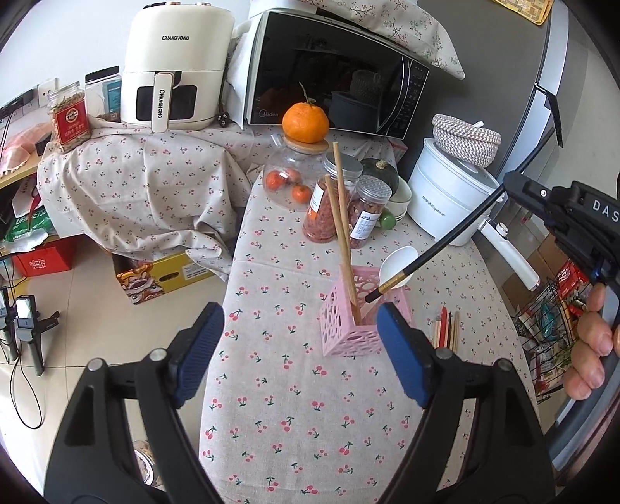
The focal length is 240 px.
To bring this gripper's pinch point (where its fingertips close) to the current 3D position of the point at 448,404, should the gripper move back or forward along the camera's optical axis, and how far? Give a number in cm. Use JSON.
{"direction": "back", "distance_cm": 8.3}

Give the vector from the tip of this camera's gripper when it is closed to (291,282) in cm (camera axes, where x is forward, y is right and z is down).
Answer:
(20.8, -1.1, 2.1)

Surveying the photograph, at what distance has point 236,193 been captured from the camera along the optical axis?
1.812 ft

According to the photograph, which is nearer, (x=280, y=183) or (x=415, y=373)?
(x=415, y=373)

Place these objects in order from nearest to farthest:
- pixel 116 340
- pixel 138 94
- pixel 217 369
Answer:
pixel 217 369 < pixel 138 94 < pixel 116 340

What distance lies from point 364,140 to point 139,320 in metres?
0.801

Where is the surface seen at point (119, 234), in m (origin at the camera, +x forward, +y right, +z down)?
(0.428, -0.408, -0.021)

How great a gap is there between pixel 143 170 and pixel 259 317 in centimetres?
36.6

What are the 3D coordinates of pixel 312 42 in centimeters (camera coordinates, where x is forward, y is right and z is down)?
(33.0, 2.5, -37.9)

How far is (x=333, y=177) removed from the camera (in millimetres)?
318

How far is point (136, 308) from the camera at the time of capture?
1.745 feet

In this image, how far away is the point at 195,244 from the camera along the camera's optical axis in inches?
21.46

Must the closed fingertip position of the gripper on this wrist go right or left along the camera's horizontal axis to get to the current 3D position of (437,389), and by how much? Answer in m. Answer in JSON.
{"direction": "right", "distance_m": 0.044}

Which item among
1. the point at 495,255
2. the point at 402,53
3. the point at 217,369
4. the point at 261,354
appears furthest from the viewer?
the point at 495,255

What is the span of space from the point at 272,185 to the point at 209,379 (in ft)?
1.161

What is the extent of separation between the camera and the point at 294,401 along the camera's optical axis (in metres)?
0.224

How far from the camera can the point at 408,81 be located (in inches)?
17.62

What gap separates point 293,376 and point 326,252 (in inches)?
8.19

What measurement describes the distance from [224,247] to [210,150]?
249 millimetres

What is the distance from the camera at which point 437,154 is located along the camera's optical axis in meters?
0.402

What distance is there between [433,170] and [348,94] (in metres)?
0.247

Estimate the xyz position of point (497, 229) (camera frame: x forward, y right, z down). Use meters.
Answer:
(0.397, 0.444, -0.031)

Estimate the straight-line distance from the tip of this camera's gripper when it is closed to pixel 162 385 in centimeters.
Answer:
8.7

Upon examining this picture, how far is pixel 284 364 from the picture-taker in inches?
10.04

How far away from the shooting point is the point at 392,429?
8.18 inches

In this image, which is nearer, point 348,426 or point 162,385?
point 162,385
